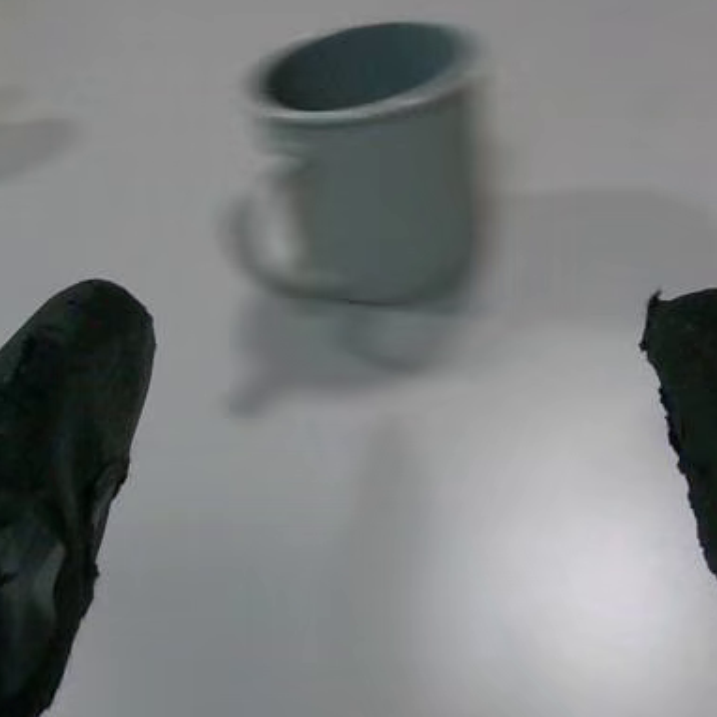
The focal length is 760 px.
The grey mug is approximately 7.7 cm in width.
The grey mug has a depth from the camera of 24.0 cm.
